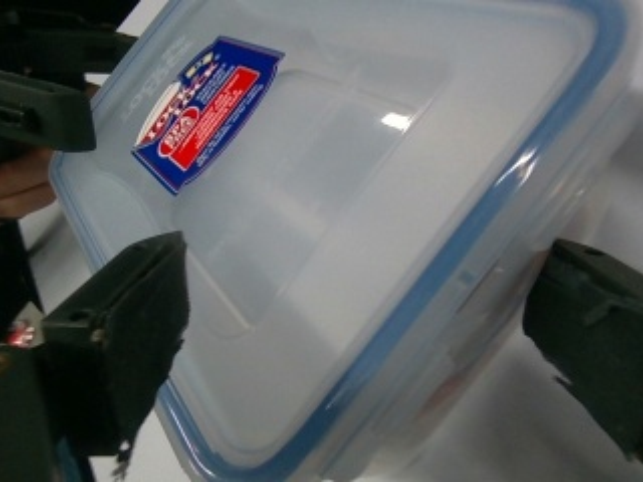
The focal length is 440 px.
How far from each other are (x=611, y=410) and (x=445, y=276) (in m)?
0.036

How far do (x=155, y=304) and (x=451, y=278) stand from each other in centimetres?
5.3

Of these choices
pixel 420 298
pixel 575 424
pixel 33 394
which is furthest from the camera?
pixel 575 424

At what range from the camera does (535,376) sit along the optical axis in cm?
12.2

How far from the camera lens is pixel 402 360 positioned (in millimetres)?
76

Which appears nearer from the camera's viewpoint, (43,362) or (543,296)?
(43,362)

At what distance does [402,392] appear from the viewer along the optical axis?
8.1cm

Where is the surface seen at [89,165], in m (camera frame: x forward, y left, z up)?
(0.204, 0.110, 0.036)

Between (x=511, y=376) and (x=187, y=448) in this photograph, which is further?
(x=511, y=376)

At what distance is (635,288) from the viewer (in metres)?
0.072

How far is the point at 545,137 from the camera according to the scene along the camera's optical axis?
75 millimetres

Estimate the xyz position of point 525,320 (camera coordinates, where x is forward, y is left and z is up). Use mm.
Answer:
(95, -44, -17)

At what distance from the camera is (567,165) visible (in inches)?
3.12

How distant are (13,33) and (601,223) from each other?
0.874 ft

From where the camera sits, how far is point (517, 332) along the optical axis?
0.129 meters

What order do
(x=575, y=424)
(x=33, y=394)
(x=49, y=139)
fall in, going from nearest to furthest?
(x=33, y=394) < (x=575, y=424) < (x=49, y=139)

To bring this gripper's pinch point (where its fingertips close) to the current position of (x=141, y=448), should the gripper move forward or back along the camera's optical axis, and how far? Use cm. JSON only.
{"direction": "forward", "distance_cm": 7.4}

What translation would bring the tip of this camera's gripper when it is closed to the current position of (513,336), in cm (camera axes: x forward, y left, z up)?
(1.6, -5.0, -2.2)

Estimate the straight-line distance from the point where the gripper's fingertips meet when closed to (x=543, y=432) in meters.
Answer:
0.068

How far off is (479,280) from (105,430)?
0.066 metres

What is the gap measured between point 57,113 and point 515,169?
0.155 metres

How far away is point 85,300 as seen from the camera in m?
0.068

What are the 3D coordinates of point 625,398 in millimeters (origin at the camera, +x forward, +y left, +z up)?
(71, -49, -26)

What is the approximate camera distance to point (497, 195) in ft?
0.247

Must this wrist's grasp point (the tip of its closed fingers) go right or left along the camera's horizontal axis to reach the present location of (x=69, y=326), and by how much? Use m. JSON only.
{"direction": "left", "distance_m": 0.042}

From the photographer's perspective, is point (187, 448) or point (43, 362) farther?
point (187, 448)
